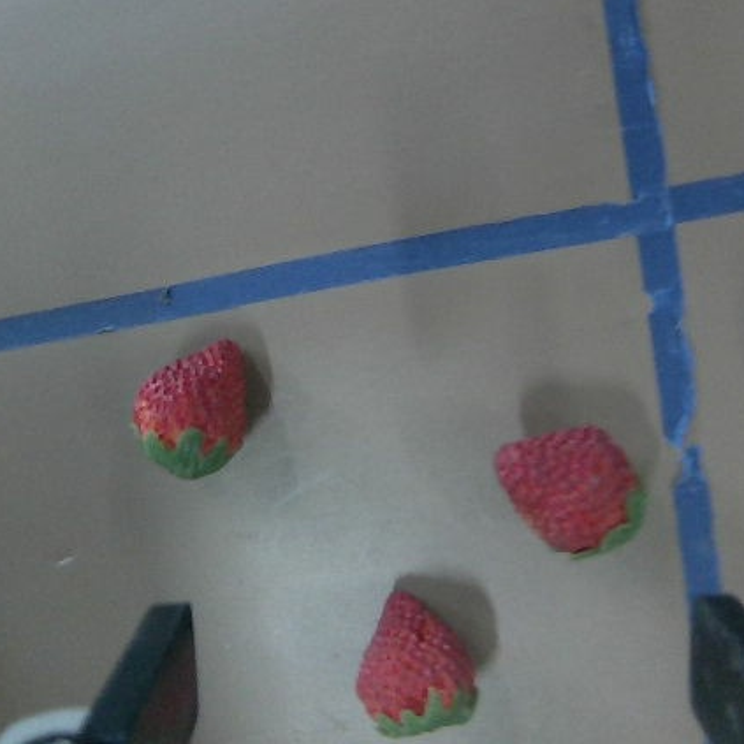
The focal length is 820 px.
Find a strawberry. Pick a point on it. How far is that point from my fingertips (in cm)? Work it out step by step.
Where the fingertips would meet: pixel (437, 619), depth ≈ 16.0 cm
Strawberry: pixel (417, 669), depth ≈ 21.4 cm
Forward = object depth − fingertip depth = 21.4 − 16.0 = 5.4 cm
Right of the fingertips ≈ -0.1 cm
Down from the fingertips ≈ 3.2 cm
Total distance = √(forward² + right² + down²) = √(5.4² + (-0.1)² + 3.2²) = 6.3 cm
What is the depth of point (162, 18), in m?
0.232
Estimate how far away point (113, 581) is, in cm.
25.5
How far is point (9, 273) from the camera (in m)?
0.250
